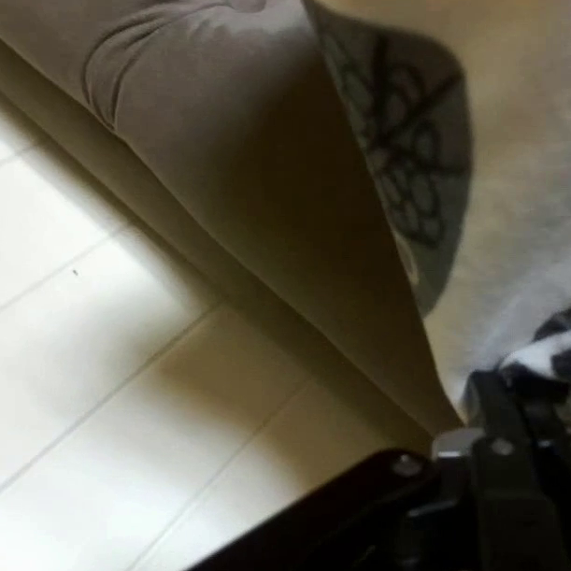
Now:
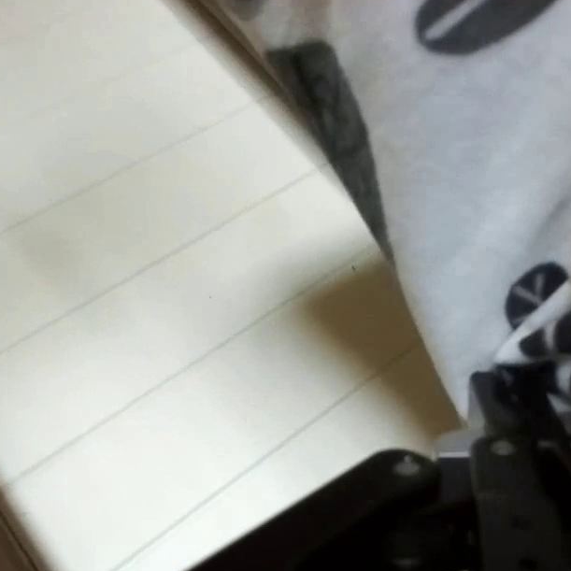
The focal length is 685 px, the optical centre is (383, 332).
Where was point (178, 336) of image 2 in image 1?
out of view
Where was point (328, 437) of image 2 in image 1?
[59, 473]
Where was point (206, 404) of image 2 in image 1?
out of view
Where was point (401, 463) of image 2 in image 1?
on the gripper
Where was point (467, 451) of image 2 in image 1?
on the gripper
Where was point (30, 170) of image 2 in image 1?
out of view
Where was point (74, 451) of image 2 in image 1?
out of view
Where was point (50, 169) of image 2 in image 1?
out of view
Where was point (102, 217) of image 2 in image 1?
out of view
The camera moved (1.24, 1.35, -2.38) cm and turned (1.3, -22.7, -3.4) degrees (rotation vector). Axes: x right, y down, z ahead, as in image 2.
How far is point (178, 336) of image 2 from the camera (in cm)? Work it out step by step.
Same point in image 1: out of view, so can't triangulate
Depth by eye ≈ 48.6 cm
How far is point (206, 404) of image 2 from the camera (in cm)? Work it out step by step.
Same point in image 1: out of view, so can't triangulate
Depth by eye ≈ 46.8 cm
